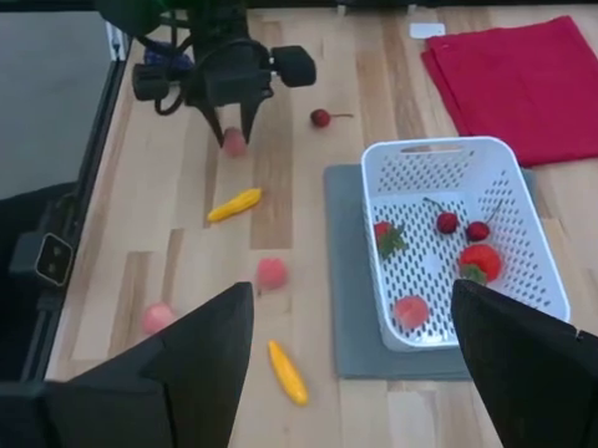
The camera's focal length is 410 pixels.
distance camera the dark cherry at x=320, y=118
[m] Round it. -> It's about 0.50 m away.
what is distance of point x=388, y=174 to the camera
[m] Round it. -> 0.43 m or so.
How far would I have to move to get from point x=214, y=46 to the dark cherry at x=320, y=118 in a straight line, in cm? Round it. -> I get 17 cm.
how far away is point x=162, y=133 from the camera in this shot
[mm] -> It's 513 mm away.
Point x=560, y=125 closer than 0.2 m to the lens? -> no
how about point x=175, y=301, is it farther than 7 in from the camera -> yes
